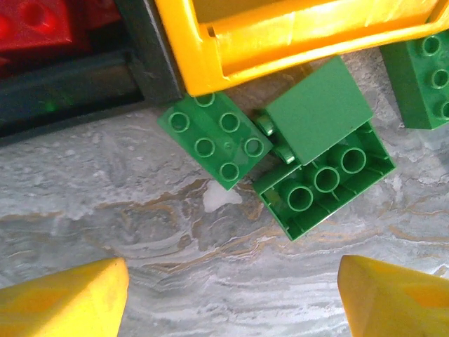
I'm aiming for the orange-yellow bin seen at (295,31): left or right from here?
right
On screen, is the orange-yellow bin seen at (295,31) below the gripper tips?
no
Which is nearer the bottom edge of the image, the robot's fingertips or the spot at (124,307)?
the spot at (124,307)
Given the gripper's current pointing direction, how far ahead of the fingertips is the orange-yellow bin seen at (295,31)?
45 mm
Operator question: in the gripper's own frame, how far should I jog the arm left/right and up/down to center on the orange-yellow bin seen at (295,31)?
23 mm to the right, 74 mm up
